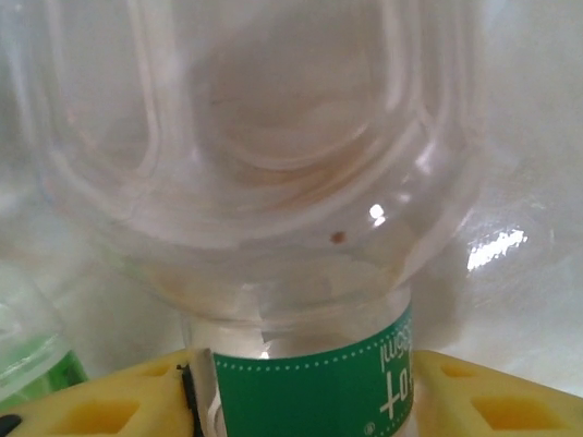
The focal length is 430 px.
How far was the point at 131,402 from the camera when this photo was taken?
0.071 meters

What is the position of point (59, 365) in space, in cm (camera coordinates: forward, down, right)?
(12.4, 4.2, -6.6)

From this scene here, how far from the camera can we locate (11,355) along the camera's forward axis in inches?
4.95

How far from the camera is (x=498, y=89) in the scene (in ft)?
0.301

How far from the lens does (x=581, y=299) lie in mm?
100

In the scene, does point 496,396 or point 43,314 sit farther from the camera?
point 43,314

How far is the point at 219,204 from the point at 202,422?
0.158ft

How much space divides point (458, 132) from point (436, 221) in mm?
21

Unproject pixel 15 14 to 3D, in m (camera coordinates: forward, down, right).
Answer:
(0.103, -0.049, -0.066)

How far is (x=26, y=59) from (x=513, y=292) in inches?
5.17

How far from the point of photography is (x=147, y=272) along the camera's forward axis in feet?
0.365

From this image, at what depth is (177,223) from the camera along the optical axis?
0.106 metres

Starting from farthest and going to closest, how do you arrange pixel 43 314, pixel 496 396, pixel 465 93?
pixel 43 314, pixel 465 93, pixel 496 396

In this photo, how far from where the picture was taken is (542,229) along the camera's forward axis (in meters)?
0.097

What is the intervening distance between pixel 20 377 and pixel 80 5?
0.341 feet

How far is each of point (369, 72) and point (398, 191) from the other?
2.8cm

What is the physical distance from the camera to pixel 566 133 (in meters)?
0.092

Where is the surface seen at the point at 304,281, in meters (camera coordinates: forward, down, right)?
(0.072, 0.011, 0.002)

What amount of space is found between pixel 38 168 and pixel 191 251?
46mm

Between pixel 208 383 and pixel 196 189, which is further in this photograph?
pixel 196 189

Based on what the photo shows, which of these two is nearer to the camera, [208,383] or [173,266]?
[208,383]

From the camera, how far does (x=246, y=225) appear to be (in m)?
0.104

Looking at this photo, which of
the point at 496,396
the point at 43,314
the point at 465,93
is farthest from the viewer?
the point at 43,314
